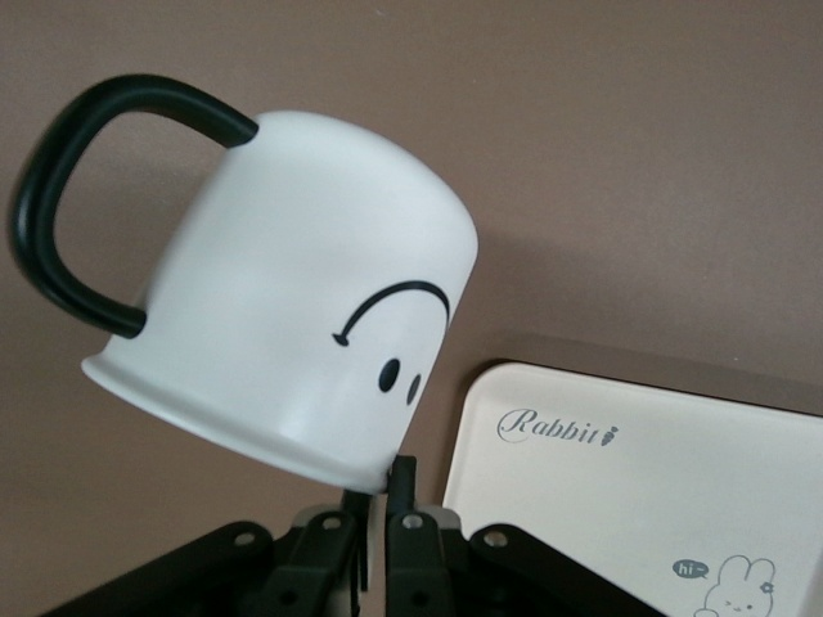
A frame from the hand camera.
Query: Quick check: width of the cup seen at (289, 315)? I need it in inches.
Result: Around 3.8 inches.
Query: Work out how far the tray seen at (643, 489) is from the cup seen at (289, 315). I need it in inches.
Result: Around 13.8 inches.
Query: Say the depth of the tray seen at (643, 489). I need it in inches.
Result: Around 14.5 inches.
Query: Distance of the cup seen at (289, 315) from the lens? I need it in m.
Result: Around 0.112 metres.
